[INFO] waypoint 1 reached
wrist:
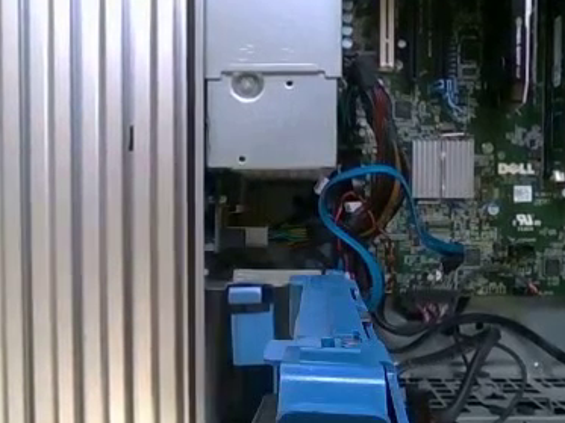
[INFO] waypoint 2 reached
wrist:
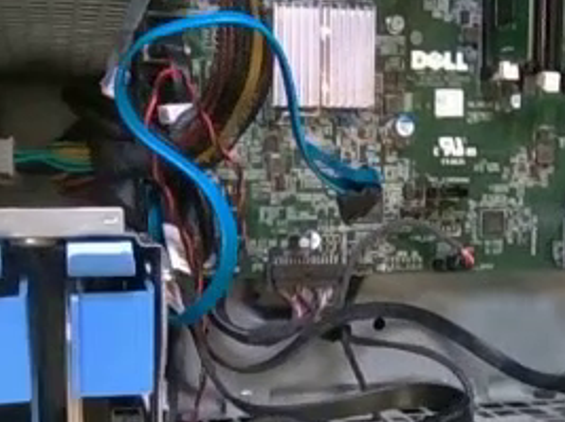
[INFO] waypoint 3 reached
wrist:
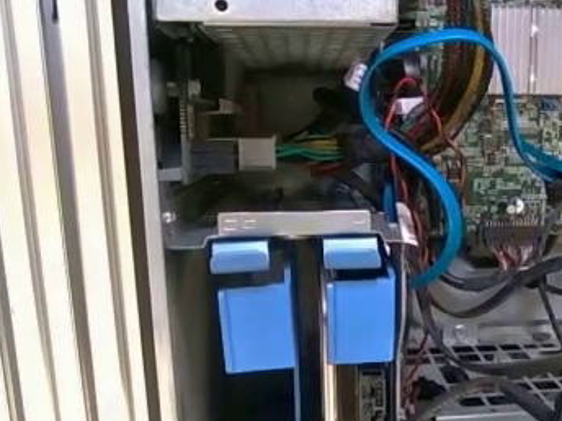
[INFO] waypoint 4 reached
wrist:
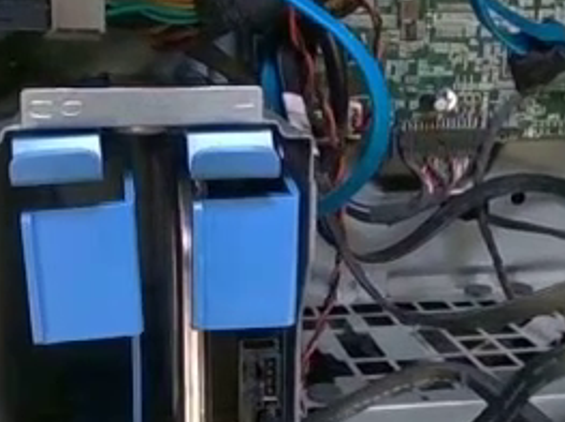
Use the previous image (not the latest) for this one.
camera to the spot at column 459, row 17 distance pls 24.6 cm.
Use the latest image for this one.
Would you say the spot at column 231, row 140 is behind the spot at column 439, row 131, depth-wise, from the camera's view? No.
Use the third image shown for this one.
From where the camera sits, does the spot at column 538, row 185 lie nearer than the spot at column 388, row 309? No.
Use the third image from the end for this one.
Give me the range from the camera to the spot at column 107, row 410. 20.9 cm.
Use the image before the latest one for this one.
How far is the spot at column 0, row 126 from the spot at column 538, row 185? 26.7 cm.
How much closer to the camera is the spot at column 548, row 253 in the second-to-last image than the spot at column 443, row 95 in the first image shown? 9.7 cm.
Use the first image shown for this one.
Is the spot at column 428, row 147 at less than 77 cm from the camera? Yes.
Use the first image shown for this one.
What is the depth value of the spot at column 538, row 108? 43.6 cm.
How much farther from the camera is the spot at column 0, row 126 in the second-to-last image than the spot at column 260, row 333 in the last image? 16.3 cm.
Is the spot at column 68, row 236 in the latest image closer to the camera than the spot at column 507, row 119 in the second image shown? Yes.
